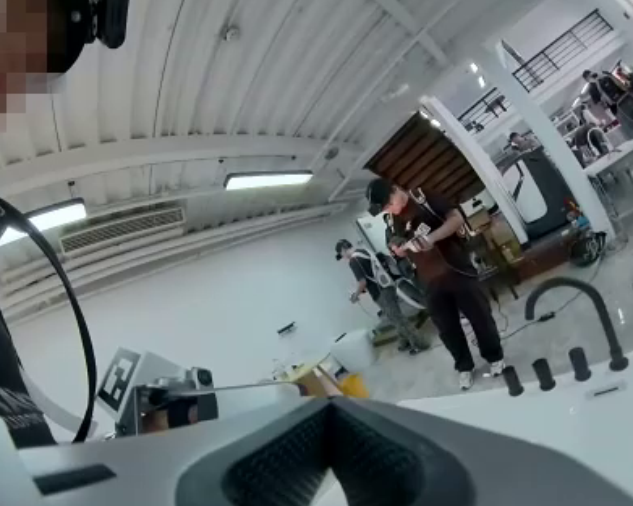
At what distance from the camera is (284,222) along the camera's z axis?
3.776 m

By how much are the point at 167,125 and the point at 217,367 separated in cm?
251.6

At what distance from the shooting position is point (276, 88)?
76.01 inches

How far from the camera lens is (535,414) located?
397 mm

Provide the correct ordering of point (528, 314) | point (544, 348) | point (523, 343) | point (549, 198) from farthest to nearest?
point (549, 198) > point (523, 343) > point (544, 348) > point (528, 314)

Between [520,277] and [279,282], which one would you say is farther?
[279,282]

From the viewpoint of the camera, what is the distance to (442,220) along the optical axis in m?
1.451

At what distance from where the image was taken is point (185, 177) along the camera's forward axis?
2262 millimetres

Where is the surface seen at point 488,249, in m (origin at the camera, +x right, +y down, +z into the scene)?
(1.968, -0.074, 2.460)

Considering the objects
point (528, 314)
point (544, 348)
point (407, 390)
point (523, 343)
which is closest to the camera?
point (528, 314)

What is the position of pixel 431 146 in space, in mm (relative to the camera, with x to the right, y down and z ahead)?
(1785, -1724, 3529)

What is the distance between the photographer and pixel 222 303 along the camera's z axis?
3013mm

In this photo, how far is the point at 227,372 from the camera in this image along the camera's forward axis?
2.623m

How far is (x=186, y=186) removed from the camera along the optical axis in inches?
94.37

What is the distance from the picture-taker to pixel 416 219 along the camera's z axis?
153.6cm

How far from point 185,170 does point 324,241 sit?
106.77 inches

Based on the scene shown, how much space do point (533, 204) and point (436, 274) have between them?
219.6 cm

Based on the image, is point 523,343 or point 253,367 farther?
point 253,367

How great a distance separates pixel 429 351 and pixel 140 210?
3.362 m

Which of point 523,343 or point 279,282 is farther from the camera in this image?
point 279,282

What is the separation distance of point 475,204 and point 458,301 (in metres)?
2.541

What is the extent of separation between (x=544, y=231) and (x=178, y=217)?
13.743 feet

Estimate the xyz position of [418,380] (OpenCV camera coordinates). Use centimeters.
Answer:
(90.9, 113.3, 189.8)
